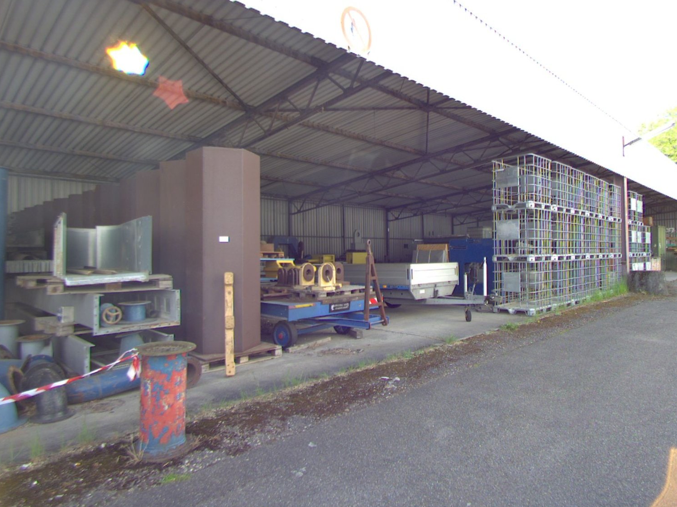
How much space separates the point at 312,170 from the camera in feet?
59.9

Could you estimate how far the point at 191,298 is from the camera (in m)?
5.91

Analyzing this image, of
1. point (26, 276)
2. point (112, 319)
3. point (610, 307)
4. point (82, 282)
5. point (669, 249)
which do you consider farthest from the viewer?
point (669, 249)

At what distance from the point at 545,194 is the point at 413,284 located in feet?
12.4

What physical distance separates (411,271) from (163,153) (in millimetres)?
9889

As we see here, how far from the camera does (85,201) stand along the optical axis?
31.0ft

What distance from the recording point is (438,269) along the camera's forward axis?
9.63 m

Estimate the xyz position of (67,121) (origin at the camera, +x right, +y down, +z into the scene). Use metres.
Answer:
(-6.83, -3.24, 11.75)

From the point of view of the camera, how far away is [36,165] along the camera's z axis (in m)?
15.2

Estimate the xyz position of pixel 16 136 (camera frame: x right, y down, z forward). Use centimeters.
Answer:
(-866, -304, 1260)

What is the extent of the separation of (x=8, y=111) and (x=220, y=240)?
8775 mm

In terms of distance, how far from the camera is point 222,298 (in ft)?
18.8

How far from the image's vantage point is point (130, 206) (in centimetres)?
785

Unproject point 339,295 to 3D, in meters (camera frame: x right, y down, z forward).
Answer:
(0.02, 0.62, 6.91)

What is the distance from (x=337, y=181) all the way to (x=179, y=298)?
618 inches

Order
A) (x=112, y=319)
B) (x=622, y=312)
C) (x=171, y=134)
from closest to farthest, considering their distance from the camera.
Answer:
(x=112, y=319) < (x=622, y=312) < (x=171, y=134)

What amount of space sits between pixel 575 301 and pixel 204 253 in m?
9.39

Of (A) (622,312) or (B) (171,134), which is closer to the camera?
(A) (622,312)

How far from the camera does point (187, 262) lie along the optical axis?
6000mm

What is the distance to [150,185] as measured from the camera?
7213 millimetres

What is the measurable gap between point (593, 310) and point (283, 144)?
400 inches

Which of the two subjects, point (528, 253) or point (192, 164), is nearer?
point (192, 164)

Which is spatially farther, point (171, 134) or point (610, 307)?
point (171, 134)
